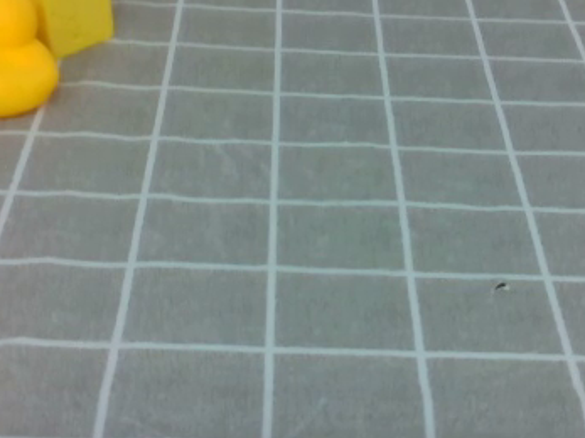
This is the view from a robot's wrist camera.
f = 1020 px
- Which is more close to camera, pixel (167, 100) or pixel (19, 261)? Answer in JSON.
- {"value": "pixel (19, 261)"}
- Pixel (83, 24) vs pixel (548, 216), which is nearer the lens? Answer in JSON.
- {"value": "pixel (548, 216)"}
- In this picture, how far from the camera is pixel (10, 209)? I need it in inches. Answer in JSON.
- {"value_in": 14.7}
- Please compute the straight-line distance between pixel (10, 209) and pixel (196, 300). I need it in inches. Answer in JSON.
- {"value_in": 3.2}
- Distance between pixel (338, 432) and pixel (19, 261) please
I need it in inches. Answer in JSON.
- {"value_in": 5.0}
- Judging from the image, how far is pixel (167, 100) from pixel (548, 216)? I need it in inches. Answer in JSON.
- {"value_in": 6.5}
